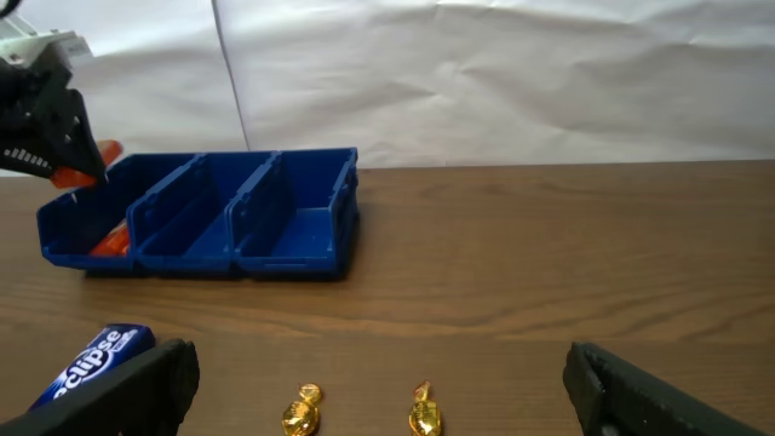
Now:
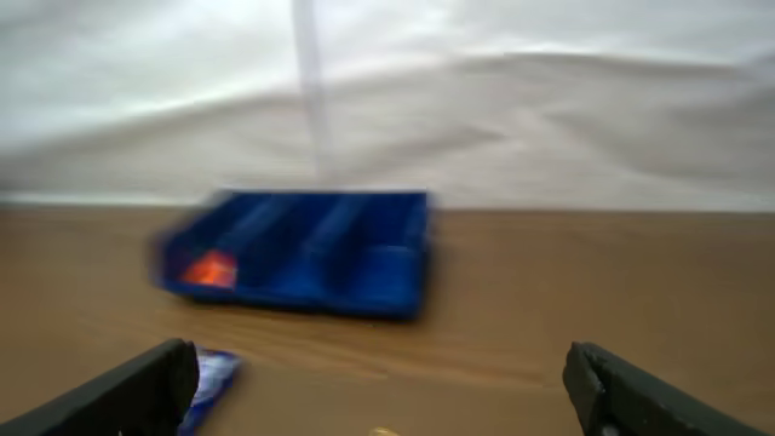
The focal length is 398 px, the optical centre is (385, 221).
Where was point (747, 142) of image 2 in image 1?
[647, 97]
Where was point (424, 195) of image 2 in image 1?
[353, 152]
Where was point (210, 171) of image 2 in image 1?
[115, 135]
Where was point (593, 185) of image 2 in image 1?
[515, 141]
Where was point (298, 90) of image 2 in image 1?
[209, 41]
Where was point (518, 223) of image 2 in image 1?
[445, 180]
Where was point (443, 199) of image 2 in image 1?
[372, 157]
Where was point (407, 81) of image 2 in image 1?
[328, 33]
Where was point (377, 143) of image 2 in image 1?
[300, 101]
